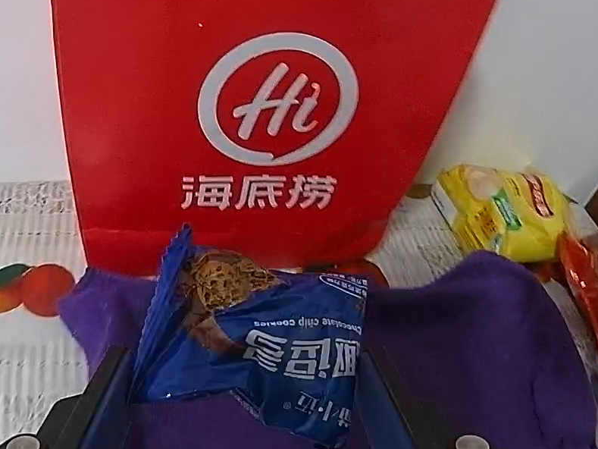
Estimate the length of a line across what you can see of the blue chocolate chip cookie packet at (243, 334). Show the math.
Physical span ≈ 5.3 cm
Edges: (147, 311), (356, 362)
Span in pixels = sqrt((356 - 147)^2 + (362 - 311)^2) = 215 px
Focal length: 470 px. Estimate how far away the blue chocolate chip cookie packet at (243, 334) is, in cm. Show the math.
Distance from the camera = focal length * physical span / span in pixels = 470 * 5.3 / 215 = 11.6 cm
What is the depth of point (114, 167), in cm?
25.4
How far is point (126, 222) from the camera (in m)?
0.29
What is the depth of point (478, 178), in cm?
40.3
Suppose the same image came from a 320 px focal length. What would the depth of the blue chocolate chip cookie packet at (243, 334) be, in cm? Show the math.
Distance from the camera = focal length * physical span / span in pixels = 320 * 5.3 / 215 = 7.9 cm
